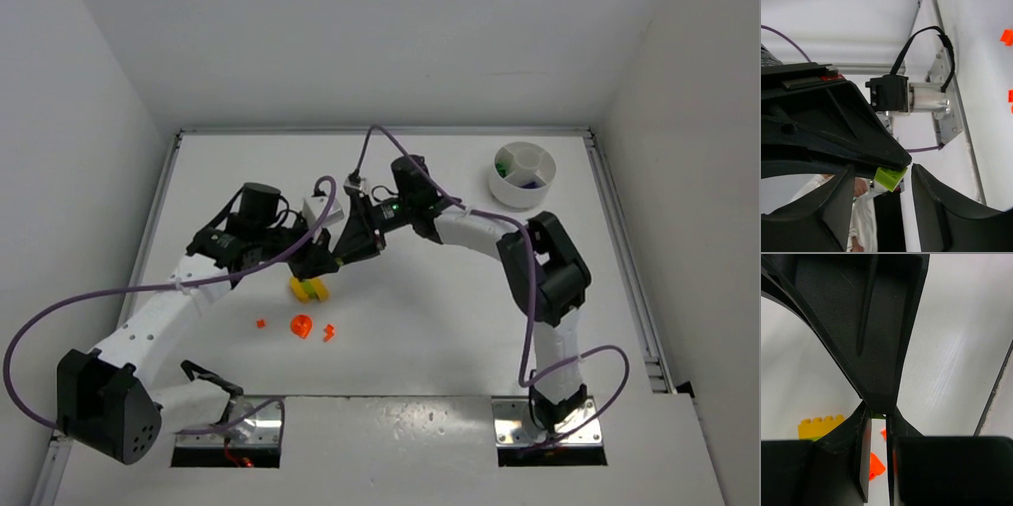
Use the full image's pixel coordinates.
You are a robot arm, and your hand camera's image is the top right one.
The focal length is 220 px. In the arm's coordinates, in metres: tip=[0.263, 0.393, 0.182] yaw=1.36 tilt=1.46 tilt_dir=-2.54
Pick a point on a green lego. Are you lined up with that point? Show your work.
Green lego: pixel (889, 178)
Spot straight below the gripper: (883, 166)
Gap right in the picture ≈ 0.006 m
Gap up in the picture ≈ -0.006 m
Picture right, in the arm's axes = (cos(yaw), sin(yaw)) = (cos(1.36), sin(1.36)) = (0.209, 0.978)
Picture up, in the arm's axes = (-sin(yaw), cos(yaw)) = (-0.978, 0.209)
Move = gap right · picture right + gap up · picture up = 0.006 · (0.209, 0.978) + (-0.006) · (-0.978, 0.209) = (0.007, 0.005) m
Target = tip + move = (0.263, 0.393) + (0.007, 0.005) = (0.270, 0.398) m
Length of the move = √(0.007² + 0.005²) = 0.009 m
Lined up (within 0.02 m)? 0.009 < 0.02, so yes
